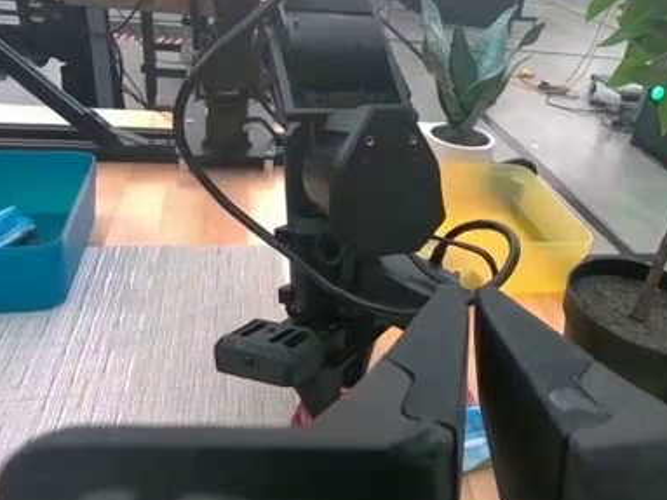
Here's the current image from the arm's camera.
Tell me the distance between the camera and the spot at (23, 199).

0.624 meters.

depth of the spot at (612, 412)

0.058 meters.

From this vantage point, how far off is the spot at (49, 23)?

1.949 meters.

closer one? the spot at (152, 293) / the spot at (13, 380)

The spot at (13, 380).

